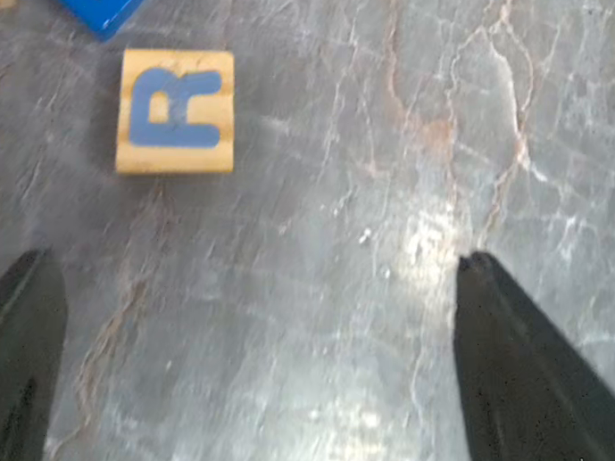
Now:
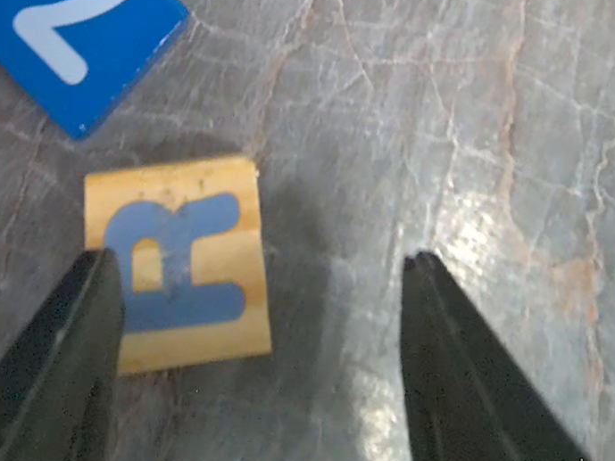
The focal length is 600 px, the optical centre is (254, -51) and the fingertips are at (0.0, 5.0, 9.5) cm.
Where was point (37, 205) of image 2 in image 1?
[71, 87]
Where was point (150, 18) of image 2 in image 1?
out of view
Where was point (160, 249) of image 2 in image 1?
[168, 99]
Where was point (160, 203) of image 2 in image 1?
[170, 71]
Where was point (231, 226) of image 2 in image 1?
[215, 91]
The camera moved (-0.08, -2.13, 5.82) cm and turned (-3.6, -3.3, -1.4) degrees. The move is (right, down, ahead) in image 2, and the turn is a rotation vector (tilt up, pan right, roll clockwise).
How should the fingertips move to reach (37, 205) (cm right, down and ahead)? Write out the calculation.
In image 1: (71, 87)
Lens distortion: small
Without the rotation = (71, 87) rotated by (3.6, 3.3, 1.4) degrees = (107, 42)
Shift in y = 42 - 205 = -163 px
Pixels from centre = 42 - (-51) = 93 px
Depth = (focal length * move down - pixels from centre * move ahead) / shift = (600 * (-2.13) - 93 * 5.82) / (-163) = (-1278 - 541.26) / (-163) = -1819.26 / (-163) = 11.2 cm
Right of the camera ≈ -4.1 cm
Down from the camera ≈ 4.5 cm
Offset = (right, down, depth) - fingertips = (-4.1, 4.5, 11.2) - (0.0, 5.0, 9.5) = (-4.1, -0.5, 1.7) cm
Would closing now pinch that exact spot? no
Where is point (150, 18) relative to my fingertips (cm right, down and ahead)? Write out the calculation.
In image 1: out of view, so can't triangulate
Estimated depth ≈ 11.0 cm
Right of the camera = (x - centre x) * depth / focal length = (150 - 254) * 11.0 / 600 = -1.9 cm
Down from the camera = (y - centre y) * depth / focal length = (18 - (-51)) * 11.0 / 600 = 1.3 cm
Offset = (right, down, depth) - fingertips = (-1.9, 1.3, 11.0) - (0.0, 5.0, 9.5) = (-1.9, -3.7, 1.5) cm
Would closing now pinch that exact spot? no
